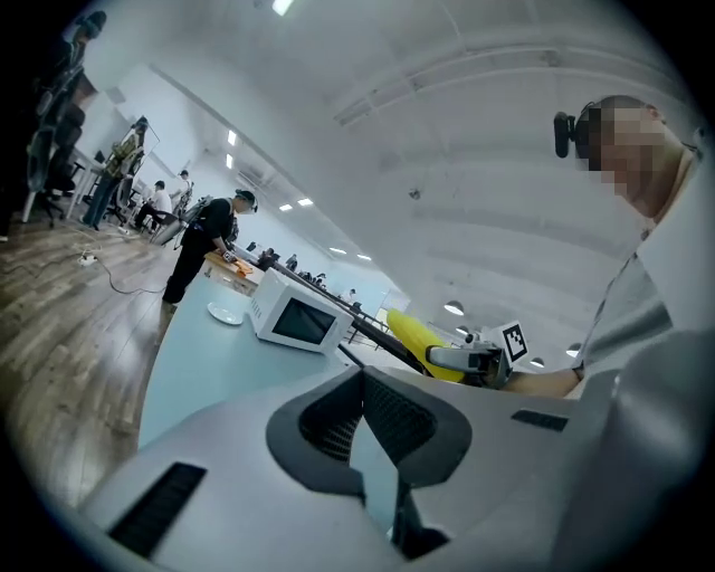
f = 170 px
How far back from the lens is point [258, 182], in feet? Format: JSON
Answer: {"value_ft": 17.3}
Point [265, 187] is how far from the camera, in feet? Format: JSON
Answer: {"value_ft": 18.0}
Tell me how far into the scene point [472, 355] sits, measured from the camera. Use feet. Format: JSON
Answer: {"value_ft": 0.6}
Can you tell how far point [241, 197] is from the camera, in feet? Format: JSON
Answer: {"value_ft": 5.0}
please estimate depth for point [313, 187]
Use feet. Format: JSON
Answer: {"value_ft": 7.5}
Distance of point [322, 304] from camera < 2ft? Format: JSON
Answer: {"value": false}
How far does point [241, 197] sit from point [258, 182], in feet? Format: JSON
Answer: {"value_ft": 17.8}
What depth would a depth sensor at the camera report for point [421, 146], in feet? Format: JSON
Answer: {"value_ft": 6.8}
